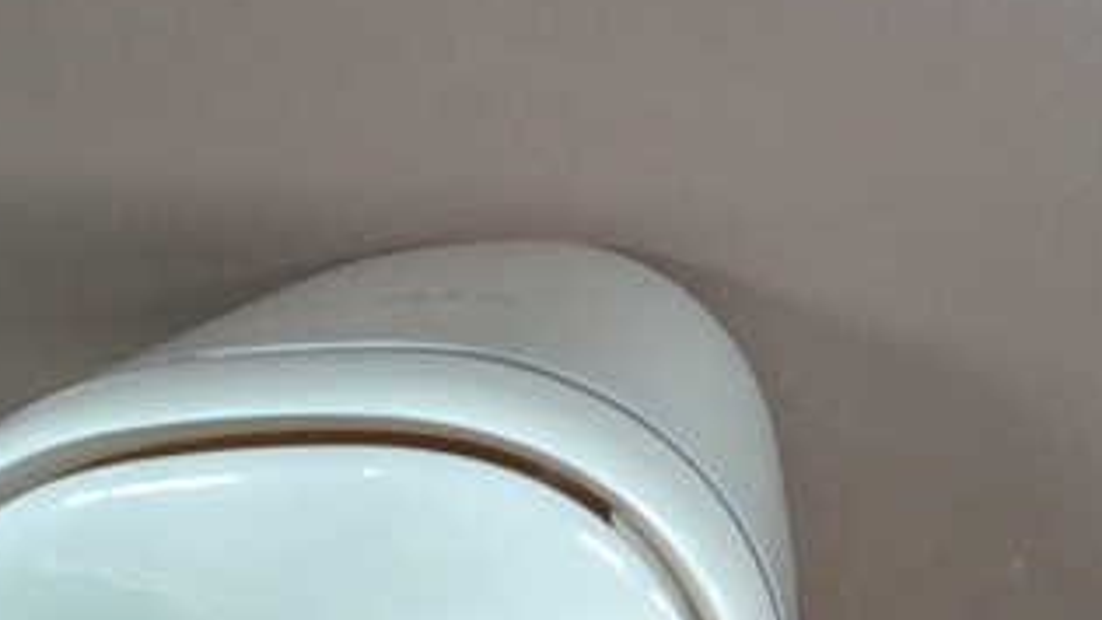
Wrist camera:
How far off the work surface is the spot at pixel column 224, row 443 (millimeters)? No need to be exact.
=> Its height is 135 mm.
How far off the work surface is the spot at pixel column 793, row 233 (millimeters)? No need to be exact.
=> Its height is 0 mm.
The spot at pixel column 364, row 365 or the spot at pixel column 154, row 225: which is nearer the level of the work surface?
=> It's the spot at pixel column 154, row 225.
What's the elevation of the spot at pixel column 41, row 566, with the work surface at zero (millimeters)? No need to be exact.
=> Its height is 137 mm.
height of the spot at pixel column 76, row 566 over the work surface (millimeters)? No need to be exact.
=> Its height is 137 mm.
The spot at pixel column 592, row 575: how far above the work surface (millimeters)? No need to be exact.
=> Its height is 138 mm.
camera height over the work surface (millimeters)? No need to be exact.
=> It's 289 mm up.
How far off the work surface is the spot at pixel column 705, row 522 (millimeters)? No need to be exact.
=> It's 130 mm up.
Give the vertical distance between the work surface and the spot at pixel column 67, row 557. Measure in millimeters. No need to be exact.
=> It's 137 mm up.
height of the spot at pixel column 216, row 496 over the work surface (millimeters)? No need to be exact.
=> Its height is 138 mm.
